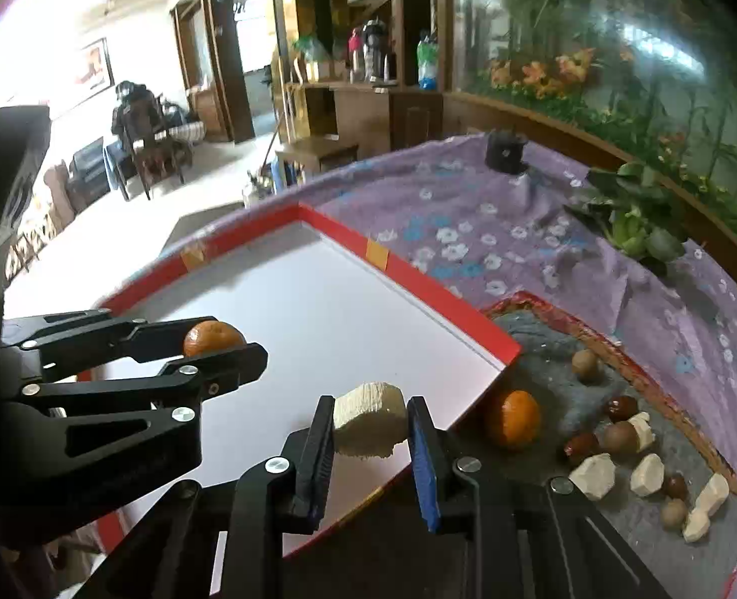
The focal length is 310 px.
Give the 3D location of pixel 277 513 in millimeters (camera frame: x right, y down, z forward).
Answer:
(-22, 50, 59)

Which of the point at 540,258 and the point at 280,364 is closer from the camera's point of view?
the point at 280,364

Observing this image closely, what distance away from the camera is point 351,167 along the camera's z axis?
0.413 meters

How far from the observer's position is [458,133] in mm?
1278

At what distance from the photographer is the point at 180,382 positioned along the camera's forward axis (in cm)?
8.7

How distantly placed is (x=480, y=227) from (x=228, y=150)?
3.582 m

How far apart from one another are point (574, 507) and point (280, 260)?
277 millimetres

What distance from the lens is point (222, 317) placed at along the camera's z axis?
0.745ft

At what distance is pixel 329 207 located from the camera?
35.7cm

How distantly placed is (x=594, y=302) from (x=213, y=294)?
1.154 ft

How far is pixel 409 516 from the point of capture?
0.130 m

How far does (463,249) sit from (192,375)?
0.261m

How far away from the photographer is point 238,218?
335 millimetres

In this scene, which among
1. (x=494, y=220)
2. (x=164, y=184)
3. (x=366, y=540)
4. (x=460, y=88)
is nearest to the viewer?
(x=366, y=540)

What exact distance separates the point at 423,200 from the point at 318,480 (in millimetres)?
346

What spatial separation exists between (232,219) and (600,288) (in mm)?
414

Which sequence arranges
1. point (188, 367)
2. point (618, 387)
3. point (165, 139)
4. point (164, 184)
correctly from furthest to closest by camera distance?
point (164, 184), point (165, 139), point (618, 387), point (188, 367)

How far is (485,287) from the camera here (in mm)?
256

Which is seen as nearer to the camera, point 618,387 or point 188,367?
point 188,367

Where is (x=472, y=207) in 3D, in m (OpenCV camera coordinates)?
(0.125, -0.113, 0.350)

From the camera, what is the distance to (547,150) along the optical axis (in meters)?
0.524

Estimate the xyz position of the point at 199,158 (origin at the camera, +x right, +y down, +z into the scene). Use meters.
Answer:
(-1.935, -1.678, 2.942)

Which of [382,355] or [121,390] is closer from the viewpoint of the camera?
[121,390]
